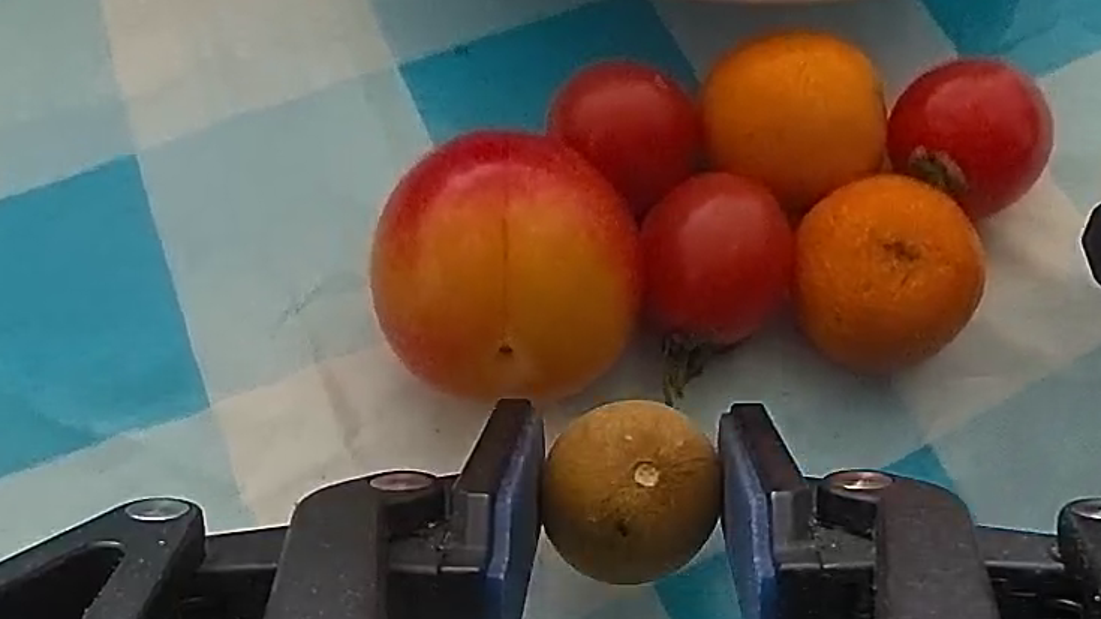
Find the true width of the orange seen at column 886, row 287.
1.3 inches
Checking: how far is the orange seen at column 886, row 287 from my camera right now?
7.0 inches
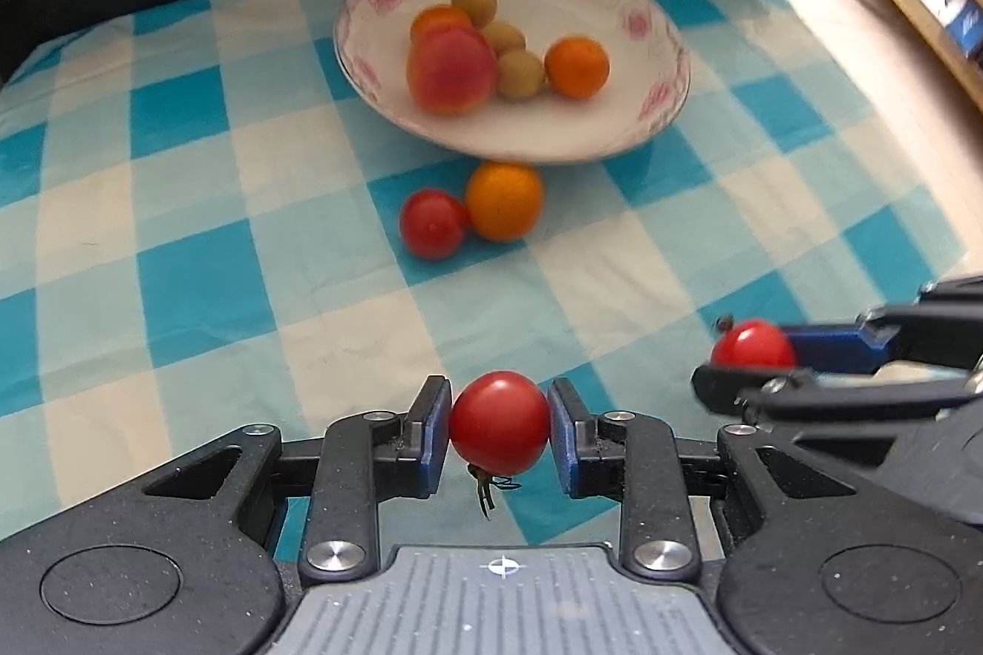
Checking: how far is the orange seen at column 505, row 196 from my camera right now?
8.6 inches
